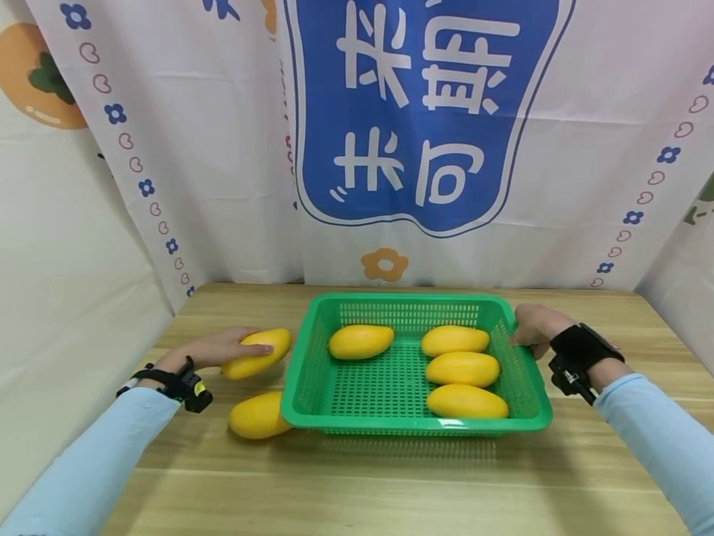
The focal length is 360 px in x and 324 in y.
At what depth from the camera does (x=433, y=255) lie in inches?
29.88

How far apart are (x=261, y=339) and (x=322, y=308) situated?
117 millimetres

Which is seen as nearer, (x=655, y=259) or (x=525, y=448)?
(x=525, y=448)

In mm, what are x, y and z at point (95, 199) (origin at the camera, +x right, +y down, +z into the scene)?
(-401, -117, 582)

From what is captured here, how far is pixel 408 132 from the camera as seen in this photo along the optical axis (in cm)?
56.2

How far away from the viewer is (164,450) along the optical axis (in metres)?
0.531

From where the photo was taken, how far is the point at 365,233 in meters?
0.725

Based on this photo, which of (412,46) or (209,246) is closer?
(412,46)

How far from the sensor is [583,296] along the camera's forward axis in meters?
0.745

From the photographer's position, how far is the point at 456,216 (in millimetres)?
690

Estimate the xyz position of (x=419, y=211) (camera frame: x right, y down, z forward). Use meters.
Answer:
(0.122, -0.120, 0.685)

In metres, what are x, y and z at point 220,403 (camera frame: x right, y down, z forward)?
(-0.218, 0.241, 0.589)

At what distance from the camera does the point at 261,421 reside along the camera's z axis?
20.13 inches

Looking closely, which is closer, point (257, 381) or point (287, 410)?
point (287, 410)

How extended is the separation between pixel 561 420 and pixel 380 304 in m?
0.347

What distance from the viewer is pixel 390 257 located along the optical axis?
770 millimetres

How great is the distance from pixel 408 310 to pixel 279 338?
8.98 inches

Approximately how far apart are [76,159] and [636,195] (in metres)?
0.952

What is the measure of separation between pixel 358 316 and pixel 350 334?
0.045m

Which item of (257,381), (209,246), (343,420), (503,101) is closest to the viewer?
(343,420)

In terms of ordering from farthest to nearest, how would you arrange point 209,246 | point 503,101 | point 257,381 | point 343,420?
point 209,246
point 257,381
point 503,101
point 343,420

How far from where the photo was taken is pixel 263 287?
840mm

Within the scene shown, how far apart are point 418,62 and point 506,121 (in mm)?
177
